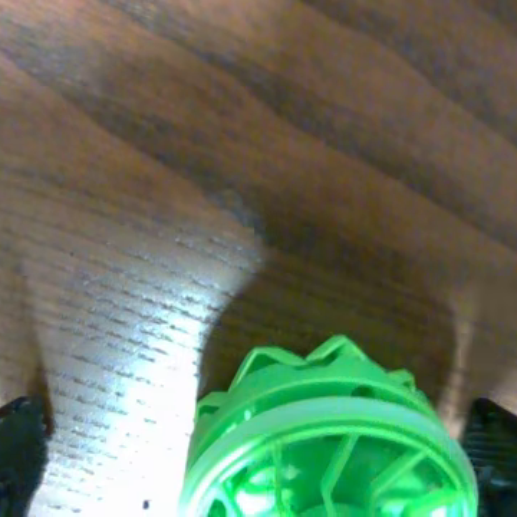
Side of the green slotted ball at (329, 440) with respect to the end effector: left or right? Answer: right
